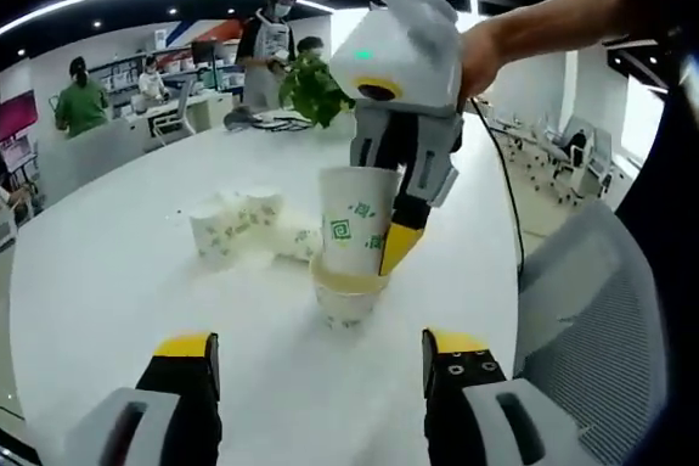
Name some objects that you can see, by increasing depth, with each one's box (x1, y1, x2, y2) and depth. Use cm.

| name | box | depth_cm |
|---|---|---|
| green leafy plant | [280, 52, 355, 128] | 72.5 |
| white office chair | [150, 77, 196, 147] | 220.7 |
| white desk | [123, 91, 233, 152] | 270.7 |

